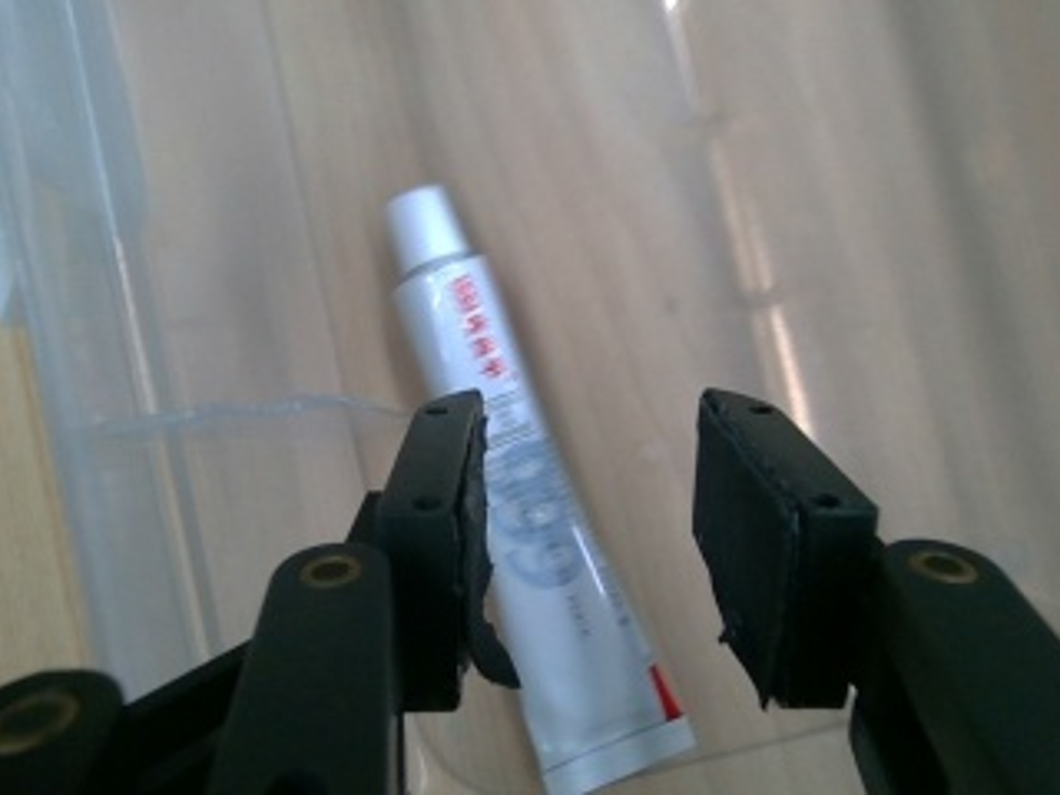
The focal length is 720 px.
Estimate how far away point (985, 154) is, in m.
0.173
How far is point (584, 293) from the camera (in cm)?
17.0
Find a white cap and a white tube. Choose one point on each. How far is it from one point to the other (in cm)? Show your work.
White cap: pixel (428, 236), depth ≈ 15.1 cm
White tube: pixel (604, 717), depth ≈ 15.6 cm
Gap across the image ≈ 11.0 cm
Depth gap = 15.6 - 15.1 = 0.5 cm
Distance = √(gap across the image² + depth gap²) = √(11.0² + 0.5²) = 11.0 cm
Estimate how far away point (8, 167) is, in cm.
16.8
